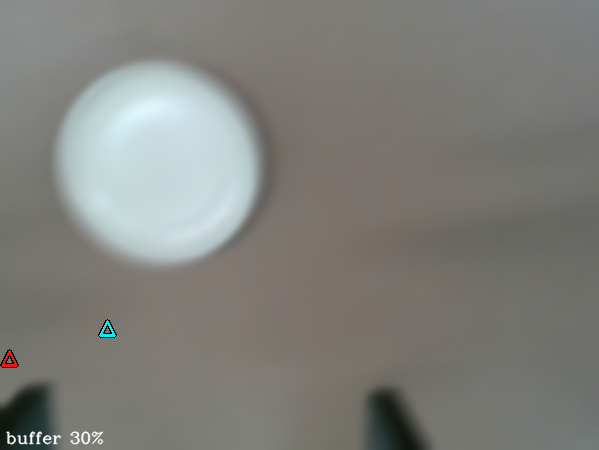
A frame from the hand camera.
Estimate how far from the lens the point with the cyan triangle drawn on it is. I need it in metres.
0.596
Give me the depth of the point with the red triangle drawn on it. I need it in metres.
0.608
